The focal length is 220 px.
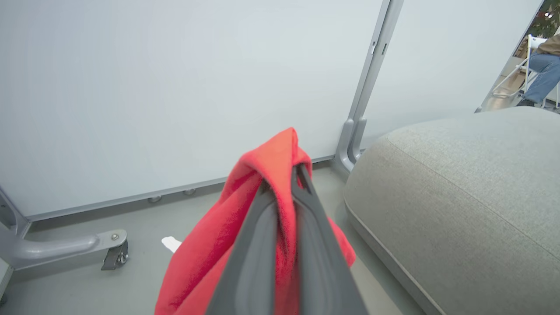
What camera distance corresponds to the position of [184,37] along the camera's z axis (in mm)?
432

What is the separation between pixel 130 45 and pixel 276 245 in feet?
1.62

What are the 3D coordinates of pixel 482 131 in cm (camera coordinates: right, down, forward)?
(49.8, -4.6, 51.2)

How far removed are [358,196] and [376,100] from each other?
1.389ft

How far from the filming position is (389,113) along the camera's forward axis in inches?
34.38

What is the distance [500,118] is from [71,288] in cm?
120.0

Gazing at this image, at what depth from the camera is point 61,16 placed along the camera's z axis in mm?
332

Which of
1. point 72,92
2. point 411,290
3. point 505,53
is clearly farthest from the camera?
point 505,53

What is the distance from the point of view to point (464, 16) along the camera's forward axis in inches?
29.17

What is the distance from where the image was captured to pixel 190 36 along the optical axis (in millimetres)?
434

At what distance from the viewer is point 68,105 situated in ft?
1.32

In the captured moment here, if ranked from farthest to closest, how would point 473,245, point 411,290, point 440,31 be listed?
point 440,31
point 411,290
point 473,245

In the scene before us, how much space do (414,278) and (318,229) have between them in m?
0.52

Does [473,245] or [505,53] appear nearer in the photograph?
[473,245]

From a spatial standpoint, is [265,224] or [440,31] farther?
[440,31]

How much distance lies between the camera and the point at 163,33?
412 millimetres

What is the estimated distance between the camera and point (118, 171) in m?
0.52

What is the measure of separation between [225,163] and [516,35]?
57.79 inches

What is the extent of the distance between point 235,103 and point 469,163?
0.53 metres

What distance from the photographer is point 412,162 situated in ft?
1.44

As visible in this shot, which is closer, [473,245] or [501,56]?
[473,245]

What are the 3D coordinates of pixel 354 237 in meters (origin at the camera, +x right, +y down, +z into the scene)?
(0.220, 0.264, 0.638)

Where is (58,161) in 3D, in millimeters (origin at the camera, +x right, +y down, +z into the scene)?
(-487, 26, 445)
